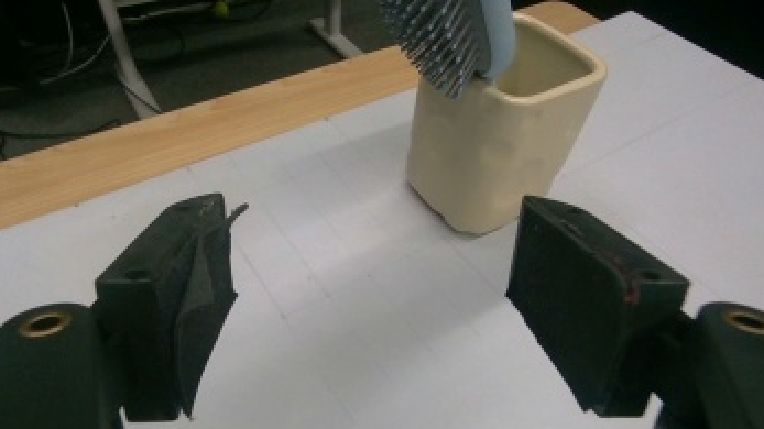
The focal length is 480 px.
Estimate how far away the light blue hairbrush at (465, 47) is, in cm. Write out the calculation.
True size ≈ 5.4 cm
Edge pixels: (401, 47), (514, 47)
Size in the image = 514 − 401 = 113 px
Distance from the camera = focal length × true size / size in the image = 480 × 5.4 / 113 = 22.9 cm
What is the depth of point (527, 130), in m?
0.25
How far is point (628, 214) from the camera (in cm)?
34.4
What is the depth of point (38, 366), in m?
0.06
